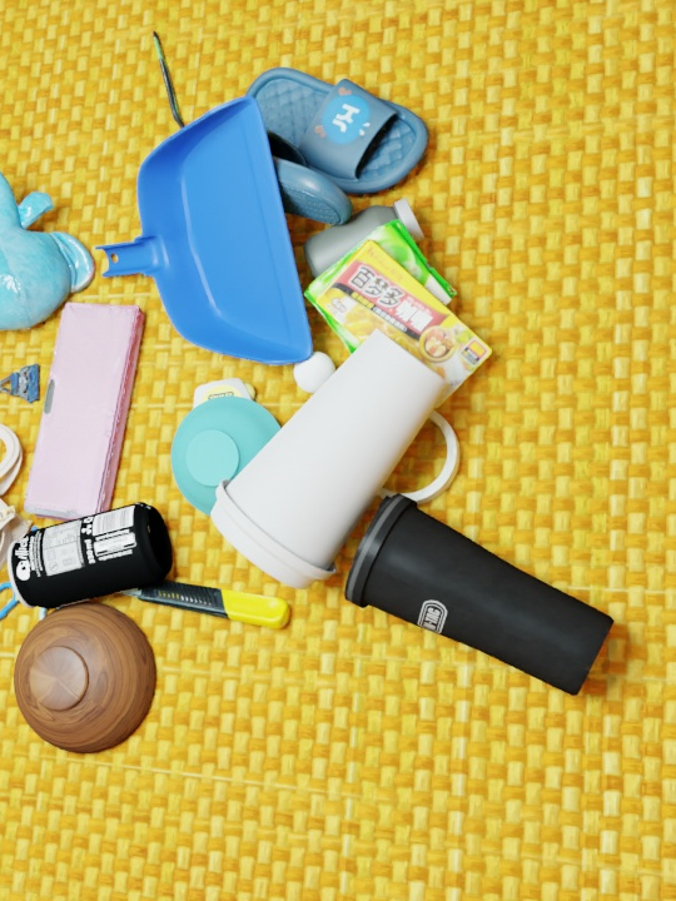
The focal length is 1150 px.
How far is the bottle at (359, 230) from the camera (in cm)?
110.6
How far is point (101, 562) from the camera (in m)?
1.082
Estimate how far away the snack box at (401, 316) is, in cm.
104.9
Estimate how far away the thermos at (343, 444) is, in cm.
102.2
